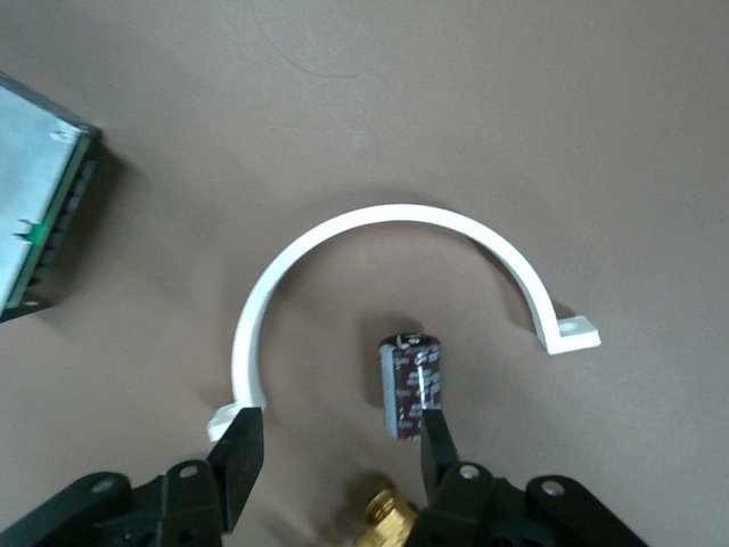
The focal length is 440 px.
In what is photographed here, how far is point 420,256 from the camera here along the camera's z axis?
0.229 metres

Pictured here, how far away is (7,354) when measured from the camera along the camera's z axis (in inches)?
9.33

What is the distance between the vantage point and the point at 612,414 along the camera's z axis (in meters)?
0.244

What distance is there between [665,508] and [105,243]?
345 millimetres

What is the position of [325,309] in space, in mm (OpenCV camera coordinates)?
(-23, 16, 234)

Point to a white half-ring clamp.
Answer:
(378, 214)

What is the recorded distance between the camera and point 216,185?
0.223 meters

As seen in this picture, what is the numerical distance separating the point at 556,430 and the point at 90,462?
26.3 centimetres

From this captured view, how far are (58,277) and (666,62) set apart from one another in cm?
32.6

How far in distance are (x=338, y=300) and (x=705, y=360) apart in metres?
0.203

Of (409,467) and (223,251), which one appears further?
(409,467)

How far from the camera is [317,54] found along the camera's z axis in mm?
212

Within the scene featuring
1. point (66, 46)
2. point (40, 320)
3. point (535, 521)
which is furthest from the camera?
point (40, 320)

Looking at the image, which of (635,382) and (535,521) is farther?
(635,382)

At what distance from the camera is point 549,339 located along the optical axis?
0.212m

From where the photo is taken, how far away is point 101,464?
0.248m

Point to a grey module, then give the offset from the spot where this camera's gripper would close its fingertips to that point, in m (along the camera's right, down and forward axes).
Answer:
(40, 222), offset (-0.131, -0.086, 0.025)

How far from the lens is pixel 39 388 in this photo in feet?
0.788

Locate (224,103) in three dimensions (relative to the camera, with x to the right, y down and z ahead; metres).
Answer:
(-0.070, -0.086, 0.216)
